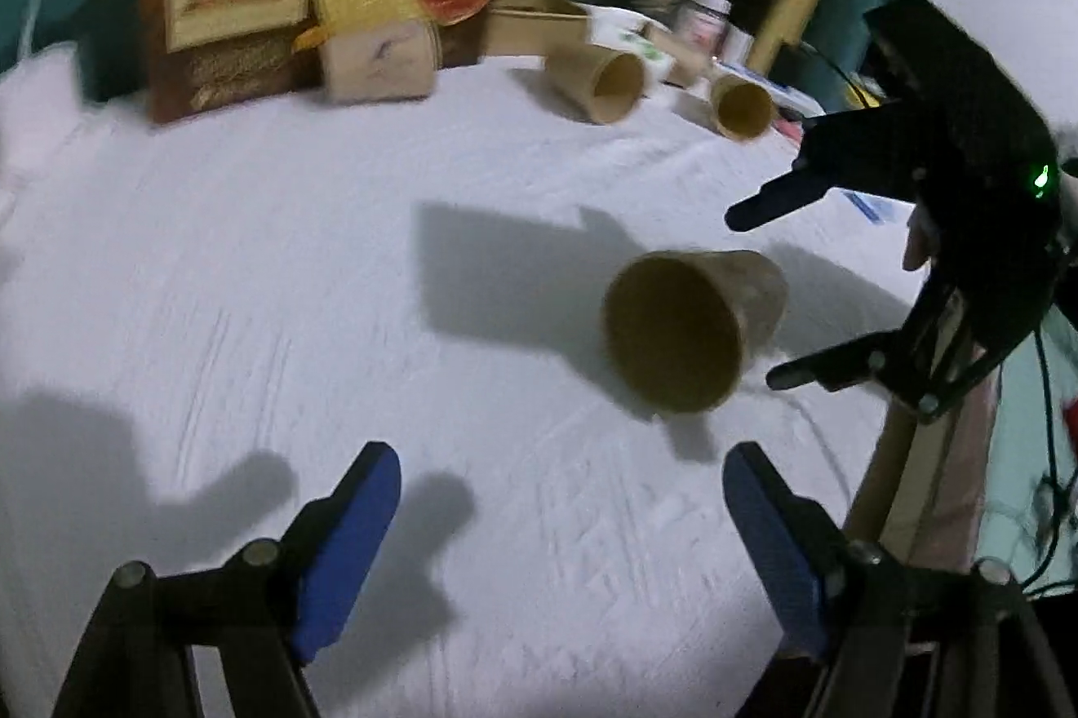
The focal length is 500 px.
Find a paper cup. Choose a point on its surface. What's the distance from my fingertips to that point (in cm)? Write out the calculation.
Where the fingertips would meet: at (558, 446), depth ≈ 13.1 cm
Paper cup: at (685, 320), depth ≈ 25.2 cm
Ahead = object depth − fingertip depth = 25.2 − 13.1 = 12.1 cm
Right of the fingertips ≈ 6.5 cm
Down from the fingertips ≈ -3.3 cm
Total distance = √(ahead² + right² + down²) = √(12.1² + 6.5² + (-3.3)²) = 14.1 cm
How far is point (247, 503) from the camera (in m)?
0.149
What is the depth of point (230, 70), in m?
0.293
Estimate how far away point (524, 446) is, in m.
0.203
